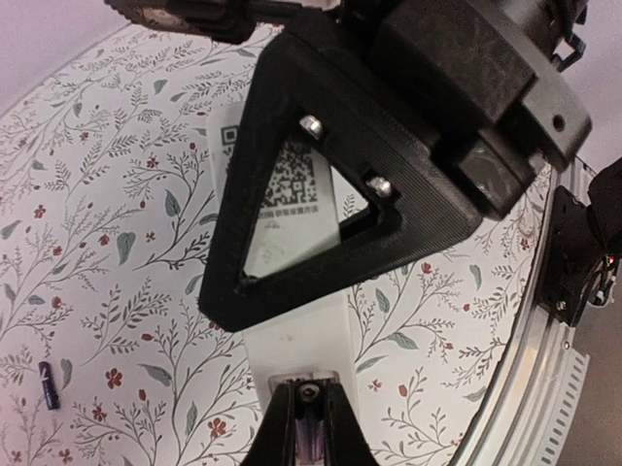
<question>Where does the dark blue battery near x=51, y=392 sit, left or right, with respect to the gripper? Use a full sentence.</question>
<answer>Horizontally, the dark blue battery near x=51, y=392 is offset from the gripper to the left.</answer>
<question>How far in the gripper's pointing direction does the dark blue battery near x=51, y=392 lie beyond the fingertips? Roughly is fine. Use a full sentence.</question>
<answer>The fingertips would come level with the dark blue battery near x=51, y=392 after a forward move of 6 cm.</answer>
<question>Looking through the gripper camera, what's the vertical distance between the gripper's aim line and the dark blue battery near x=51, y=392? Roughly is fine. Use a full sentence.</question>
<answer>Aligning the fingers with the dark blue battery near x=51, y=392, as seen in the wrist camera, takes a vertical move of 13 cm down.</answer>
